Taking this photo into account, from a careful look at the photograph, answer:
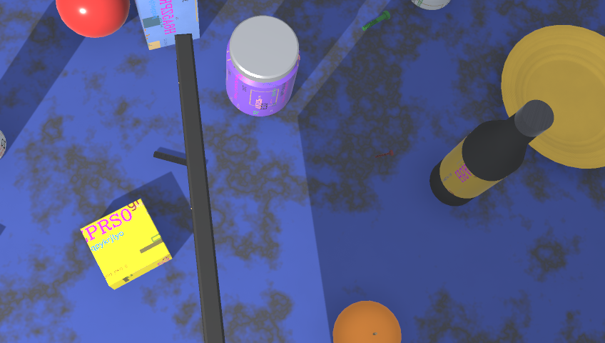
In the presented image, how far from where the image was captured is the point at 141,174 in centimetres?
77.6

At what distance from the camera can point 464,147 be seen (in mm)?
698

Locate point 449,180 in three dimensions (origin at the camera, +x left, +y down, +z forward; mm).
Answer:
(-168, 10, 753)

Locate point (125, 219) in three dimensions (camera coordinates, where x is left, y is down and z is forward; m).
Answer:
(0.193, 0.052, 0.721)

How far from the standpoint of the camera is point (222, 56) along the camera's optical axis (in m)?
0.83

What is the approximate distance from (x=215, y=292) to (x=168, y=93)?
0.57m

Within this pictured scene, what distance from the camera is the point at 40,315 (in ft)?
2.36

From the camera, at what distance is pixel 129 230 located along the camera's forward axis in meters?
0.72

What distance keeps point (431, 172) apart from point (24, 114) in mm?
493

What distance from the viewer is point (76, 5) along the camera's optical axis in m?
0.75

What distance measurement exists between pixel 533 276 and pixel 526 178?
124mm

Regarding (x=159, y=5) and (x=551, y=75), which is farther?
(x=551, y=75)

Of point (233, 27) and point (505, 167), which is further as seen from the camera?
point (233, 27)

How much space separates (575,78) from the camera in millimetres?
876

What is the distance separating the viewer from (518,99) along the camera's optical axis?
0.85m

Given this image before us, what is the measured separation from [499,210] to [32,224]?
0.55 metres
